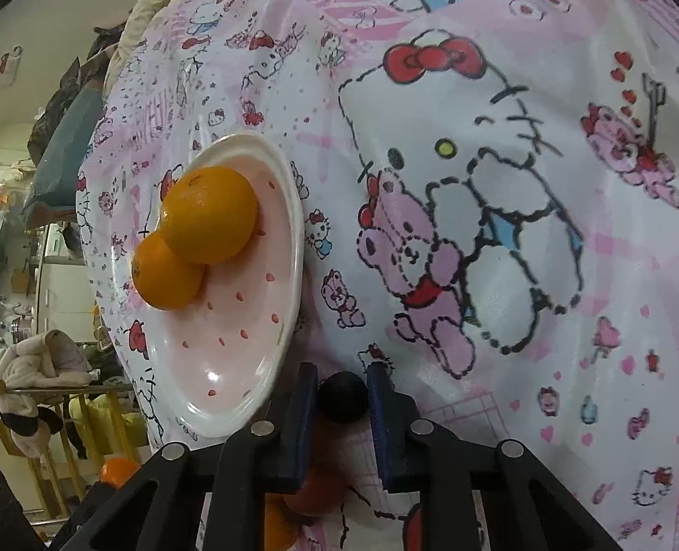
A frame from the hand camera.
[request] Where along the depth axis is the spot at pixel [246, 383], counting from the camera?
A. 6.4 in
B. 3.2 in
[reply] A.
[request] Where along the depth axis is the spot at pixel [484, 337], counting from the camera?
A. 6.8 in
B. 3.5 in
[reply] B.
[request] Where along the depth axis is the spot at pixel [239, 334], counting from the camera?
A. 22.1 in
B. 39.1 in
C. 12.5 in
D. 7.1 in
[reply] D.
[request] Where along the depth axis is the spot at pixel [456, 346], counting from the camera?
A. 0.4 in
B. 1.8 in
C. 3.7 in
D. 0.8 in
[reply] C.
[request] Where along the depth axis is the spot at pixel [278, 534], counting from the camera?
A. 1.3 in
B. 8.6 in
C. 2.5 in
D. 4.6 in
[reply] D.
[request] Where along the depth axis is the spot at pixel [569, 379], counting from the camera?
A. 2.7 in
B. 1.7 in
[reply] A.
